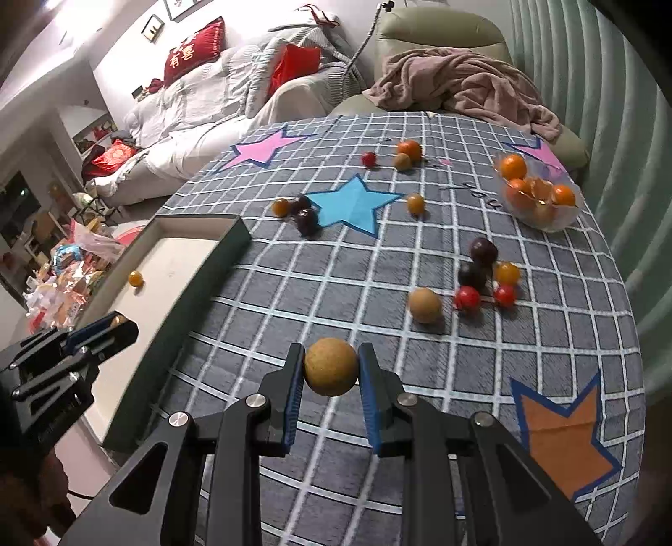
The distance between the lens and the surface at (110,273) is 28.9 centimeters.
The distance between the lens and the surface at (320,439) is 15.6 centimeters.
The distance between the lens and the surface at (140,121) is 169.7 centimeters.
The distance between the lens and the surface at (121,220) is 200.4 centimeters.
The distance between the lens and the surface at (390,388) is 8.2 centimeters.
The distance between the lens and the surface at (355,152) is 39.4 centimeters.
